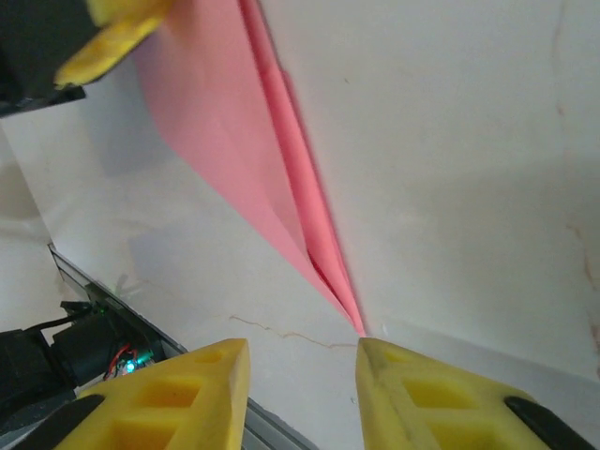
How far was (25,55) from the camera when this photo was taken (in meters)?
0.112

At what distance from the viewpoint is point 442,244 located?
0.326ft

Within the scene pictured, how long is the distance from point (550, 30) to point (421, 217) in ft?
0.162

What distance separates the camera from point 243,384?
0.288 ft

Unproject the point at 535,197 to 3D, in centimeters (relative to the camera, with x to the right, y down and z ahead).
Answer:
(5.2, -0.6, 7.9)

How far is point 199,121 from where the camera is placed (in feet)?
0.525

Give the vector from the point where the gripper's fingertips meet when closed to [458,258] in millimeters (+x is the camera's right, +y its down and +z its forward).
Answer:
(41, -25, 4)

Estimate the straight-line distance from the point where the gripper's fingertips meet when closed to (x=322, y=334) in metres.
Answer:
0.063

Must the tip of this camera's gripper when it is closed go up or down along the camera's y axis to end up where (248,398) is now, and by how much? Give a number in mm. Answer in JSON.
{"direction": "down", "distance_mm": 80}

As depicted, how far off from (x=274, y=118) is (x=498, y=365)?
4.01 inches

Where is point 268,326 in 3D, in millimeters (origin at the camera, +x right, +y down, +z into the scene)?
(-15, 51, 186)

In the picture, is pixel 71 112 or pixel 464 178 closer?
pixel 464 178

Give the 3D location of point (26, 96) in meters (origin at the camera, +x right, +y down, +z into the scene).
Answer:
(-0.089, -0.042, 0.119)

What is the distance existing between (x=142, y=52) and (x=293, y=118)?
0.101m

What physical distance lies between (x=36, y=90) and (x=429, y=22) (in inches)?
4.80

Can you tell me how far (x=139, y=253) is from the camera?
0.291m

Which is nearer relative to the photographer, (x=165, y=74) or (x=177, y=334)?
(x=165, y=74)

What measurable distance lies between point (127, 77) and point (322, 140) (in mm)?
135

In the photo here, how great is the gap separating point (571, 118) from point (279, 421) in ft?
0.698

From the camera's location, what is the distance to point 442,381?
7.1 cm

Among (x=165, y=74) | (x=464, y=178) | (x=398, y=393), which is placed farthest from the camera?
(x=165, y=74)

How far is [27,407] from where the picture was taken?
0.319 m

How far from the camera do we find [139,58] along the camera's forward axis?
0.579 feet

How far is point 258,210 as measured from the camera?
154 millimetres

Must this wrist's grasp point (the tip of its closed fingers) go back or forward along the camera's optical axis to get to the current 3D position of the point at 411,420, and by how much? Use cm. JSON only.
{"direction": "back", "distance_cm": 3.7}

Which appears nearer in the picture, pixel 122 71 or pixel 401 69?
pixel 401 69

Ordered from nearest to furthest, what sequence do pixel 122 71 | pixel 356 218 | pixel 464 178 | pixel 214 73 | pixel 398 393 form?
pixel 398 393 < pixel 464 178 < pixel 356 218 < pixel 214 73 < pixel 122 71
